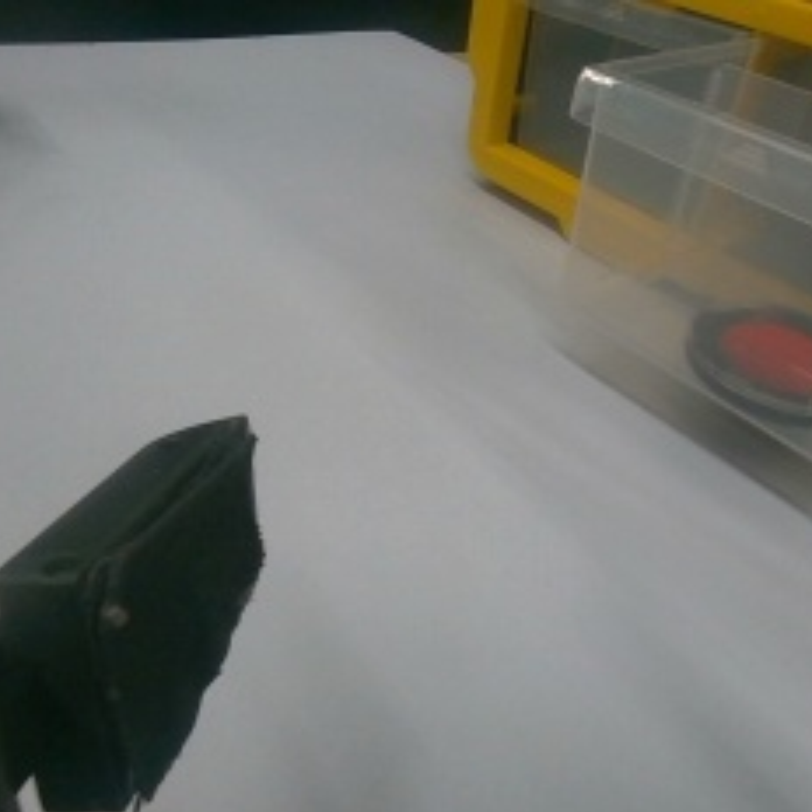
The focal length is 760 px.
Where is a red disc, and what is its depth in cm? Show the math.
Pixel: (778, 358)
Endpoints: (768, 390), (795, 329)
Size in pixels = sqrt((795 - 768)^2 + (390 - 329)^2) = 67 px
Actual size: about 1.9 cm
Distance from the camera = focal length * actual size / size in pixels = 760 * 1.9 / 67 = 21.6 cm
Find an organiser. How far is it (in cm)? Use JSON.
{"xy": [810, 211], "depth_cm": 18.0}
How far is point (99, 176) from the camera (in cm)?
35.2
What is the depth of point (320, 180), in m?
0.38
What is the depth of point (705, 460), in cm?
24.9
